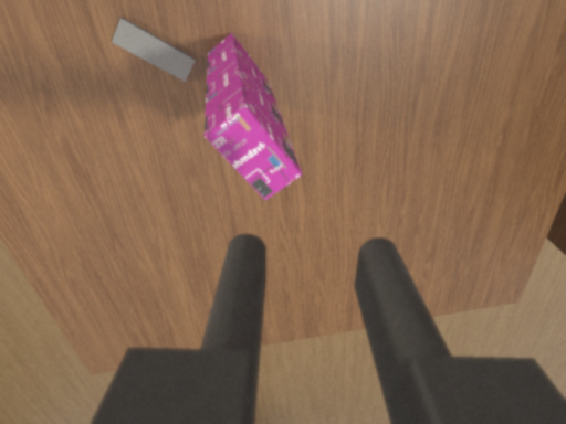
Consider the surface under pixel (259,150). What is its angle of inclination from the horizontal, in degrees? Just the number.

0

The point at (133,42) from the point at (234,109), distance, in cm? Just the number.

17

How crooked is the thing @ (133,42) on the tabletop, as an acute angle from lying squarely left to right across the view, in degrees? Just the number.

33

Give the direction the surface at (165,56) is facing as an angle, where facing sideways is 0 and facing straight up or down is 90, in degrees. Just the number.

90

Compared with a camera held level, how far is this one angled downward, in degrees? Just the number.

53

